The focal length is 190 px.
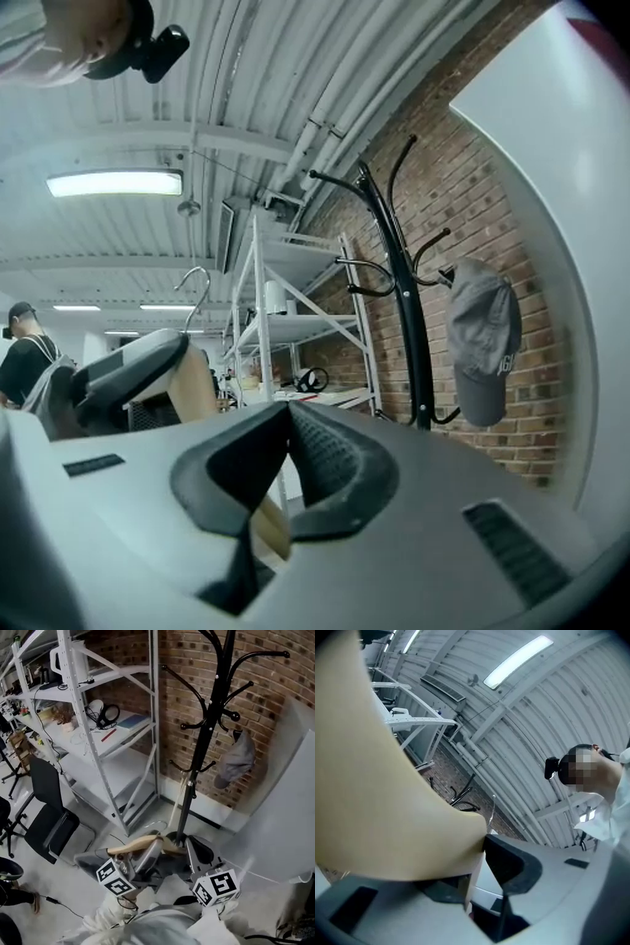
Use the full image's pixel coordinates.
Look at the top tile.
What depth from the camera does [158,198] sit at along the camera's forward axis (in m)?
1.275

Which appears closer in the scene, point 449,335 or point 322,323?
point 449,335

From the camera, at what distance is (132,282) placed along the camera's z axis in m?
2.260

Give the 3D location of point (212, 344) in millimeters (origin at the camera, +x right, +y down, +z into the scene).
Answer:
(-1961, 594, 3204)

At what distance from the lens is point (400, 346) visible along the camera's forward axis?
0.945m

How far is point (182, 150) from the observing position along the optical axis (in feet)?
3.137

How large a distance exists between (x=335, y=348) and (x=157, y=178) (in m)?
1.829

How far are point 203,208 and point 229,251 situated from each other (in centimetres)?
59.7

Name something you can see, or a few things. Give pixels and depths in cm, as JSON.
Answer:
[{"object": "rack", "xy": [401, 283], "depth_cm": 39.9}]

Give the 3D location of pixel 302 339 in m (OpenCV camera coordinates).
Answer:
(-0.120, 0.240, 1.750)

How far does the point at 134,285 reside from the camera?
234.8 centimetres

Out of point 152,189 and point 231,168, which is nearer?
point 152,189

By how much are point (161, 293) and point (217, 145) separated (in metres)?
2.965

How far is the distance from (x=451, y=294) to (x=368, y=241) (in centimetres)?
94.1

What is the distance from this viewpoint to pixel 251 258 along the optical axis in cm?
103.0

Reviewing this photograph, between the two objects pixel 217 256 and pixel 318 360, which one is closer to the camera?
pixel 318 360

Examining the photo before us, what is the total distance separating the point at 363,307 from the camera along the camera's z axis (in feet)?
3.468

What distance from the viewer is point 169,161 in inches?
38.96
